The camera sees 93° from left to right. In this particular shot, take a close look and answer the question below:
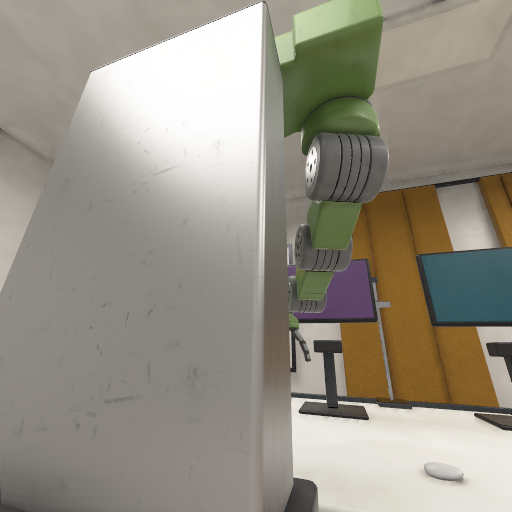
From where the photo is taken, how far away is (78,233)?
0.698ft

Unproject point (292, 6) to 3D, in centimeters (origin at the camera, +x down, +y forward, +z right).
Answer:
(-184.4, 180.2, 27.0)

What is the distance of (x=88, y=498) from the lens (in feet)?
0.43

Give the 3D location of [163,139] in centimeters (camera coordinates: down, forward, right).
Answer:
(-10.7, 22.4, -8.5)

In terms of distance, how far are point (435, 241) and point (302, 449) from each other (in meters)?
3.17

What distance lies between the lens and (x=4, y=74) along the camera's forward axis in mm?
2299

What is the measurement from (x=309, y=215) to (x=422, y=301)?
3065 mm

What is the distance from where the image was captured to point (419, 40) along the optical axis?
1.94 metres

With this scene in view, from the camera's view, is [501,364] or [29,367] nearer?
[29,367]

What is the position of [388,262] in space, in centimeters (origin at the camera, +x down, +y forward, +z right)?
(8.3, 313.1, 170.2)

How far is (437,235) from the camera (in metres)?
3.07

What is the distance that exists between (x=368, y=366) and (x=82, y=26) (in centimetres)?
418.2

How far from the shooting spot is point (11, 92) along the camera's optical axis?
8.077 feet

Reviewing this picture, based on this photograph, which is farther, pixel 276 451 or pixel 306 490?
pixel 306 490

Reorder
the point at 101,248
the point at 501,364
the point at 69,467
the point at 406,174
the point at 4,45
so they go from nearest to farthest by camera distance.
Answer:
1. the point at 69,467
2. the point at 101,248
3. the point at 4,45
4. the point at 501,364
5. the point at 406,174

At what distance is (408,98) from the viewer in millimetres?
2433

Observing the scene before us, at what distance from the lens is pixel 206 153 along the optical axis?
0.654 feet

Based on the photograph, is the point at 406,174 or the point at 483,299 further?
the point at 406,174

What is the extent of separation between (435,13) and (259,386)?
2.80 metres

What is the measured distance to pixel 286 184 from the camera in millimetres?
3728

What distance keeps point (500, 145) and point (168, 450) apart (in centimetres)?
436.8

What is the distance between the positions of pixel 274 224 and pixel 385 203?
3760mm

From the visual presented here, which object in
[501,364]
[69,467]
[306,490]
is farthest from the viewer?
[501,364]
